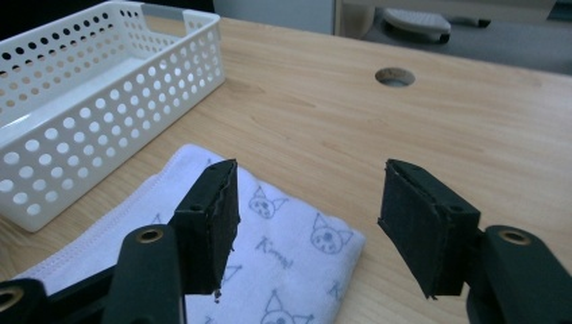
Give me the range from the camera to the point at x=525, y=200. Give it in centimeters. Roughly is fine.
Roughly 23 centimeters from the viewpoint.

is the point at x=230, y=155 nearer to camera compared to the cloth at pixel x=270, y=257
no

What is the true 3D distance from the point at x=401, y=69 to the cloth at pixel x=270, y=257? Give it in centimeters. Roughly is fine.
Just about 32 centimeters.

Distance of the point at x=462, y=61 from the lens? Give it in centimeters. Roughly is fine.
Close to 39 centimeters.

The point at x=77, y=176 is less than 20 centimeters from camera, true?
no

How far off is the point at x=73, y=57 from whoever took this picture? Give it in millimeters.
I'd estimate 396 millimeters.

